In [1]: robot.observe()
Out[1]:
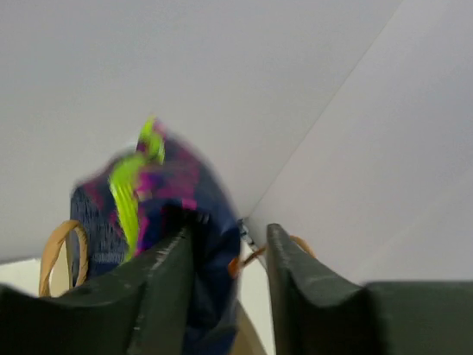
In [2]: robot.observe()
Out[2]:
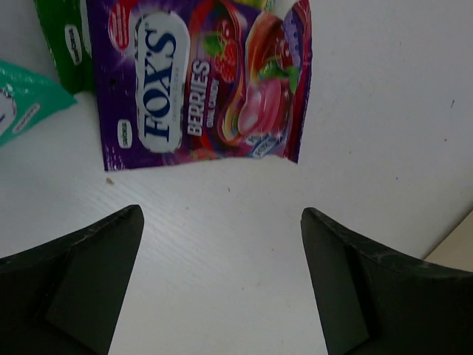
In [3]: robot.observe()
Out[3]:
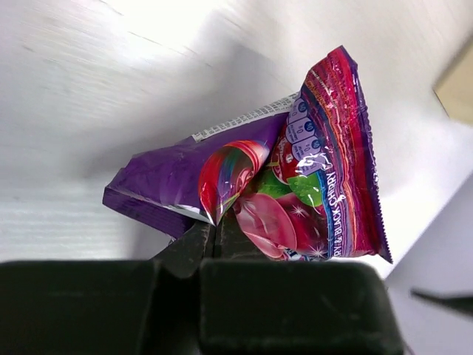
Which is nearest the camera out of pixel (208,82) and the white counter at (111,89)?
white counter at (111,89)
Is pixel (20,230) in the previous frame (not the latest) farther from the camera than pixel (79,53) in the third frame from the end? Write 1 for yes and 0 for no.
0
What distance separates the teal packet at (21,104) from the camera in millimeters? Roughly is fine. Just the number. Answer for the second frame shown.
167
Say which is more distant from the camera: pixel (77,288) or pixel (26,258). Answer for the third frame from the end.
pixel (26,258)
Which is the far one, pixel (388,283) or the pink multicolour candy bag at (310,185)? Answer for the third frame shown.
pixel (388,283)
